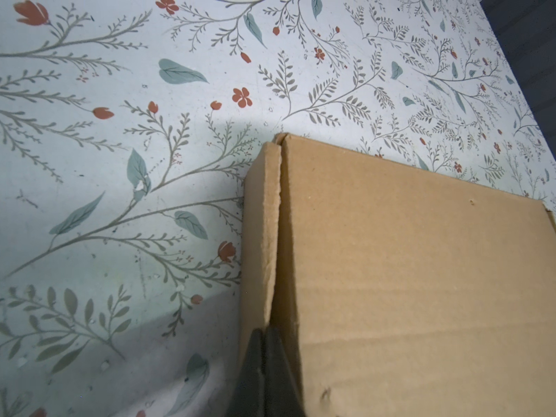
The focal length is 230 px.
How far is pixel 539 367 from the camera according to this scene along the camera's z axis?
0.518ft

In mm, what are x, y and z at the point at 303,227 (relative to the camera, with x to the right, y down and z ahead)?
(13, 9, 119)

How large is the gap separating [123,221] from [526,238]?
309 mm

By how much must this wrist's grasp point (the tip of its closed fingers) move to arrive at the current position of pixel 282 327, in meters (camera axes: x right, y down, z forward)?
(0.009, -0.001, 0.011)

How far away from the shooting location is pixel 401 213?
0.491 feet

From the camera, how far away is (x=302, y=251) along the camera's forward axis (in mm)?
113

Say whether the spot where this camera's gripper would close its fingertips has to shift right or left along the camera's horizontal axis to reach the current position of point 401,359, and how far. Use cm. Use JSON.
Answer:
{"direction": "right", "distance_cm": 6.5}

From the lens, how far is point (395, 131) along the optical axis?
261 mm

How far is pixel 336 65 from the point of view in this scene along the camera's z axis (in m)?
0.242

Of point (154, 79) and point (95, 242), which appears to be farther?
point (154, 79)

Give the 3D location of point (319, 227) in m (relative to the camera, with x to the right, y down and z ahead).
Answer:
(0.021, 0.009, 0.122)

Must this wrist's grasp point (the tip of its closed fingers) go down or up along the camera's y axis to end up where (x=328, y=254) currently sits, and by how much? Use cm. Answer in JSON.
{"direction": "up", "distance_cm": 2.9}

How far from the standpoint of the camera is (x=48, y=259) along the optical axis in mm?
104

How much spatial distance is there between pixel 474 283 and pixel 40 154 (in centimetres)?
25.8

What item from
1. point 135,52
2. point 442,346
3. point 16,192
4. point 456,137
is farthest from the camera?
point 456,137

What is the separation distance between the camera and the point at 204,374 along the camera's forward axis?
0.405 feet

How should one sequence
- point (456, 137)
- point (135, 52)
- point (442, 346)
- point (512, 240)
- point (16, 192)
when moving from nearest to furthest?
point (16, 192) → point (442, 346) → point (135, 52) → point (512, 240) → point (456, 137)

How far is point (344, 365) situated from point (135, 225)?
0.402ft

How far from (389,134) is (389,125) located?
0.035 ft

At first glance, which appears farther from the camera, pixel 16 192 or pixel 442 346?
pixel 442 346

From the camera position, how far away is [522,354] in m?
0.154

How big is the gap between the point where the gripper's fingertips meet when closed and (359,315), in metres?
0.049

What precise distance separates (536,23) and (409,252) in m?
0.696

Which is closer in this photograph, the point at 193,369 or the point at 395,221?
the point at 193,369

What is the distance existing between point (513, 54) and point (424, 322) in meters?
0.714

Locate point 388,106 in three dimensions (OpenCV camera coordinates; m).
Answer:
(0.121, -0.104, 0.266)

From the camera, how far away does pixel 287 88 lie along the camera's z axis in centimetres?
20.3
